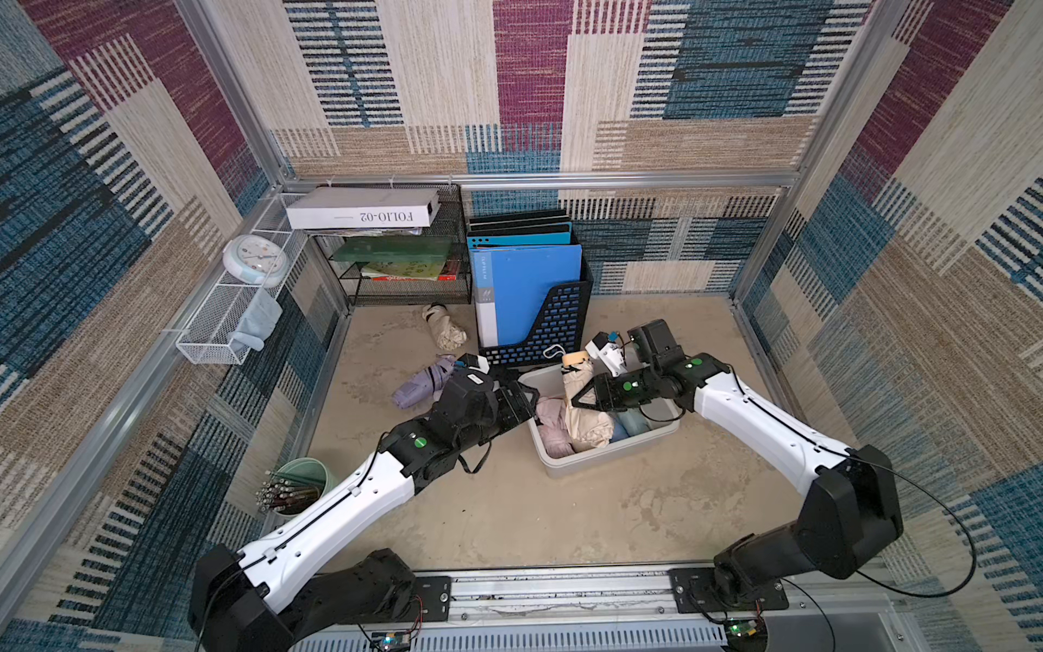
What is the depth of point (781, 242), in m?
1.07
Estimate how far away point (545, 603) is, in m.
0.75
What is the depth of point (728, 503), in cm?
85.6
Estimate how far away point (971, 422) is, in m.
0.62
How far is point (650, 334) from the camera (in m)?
0.66
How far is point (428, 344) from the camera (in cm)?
113.4
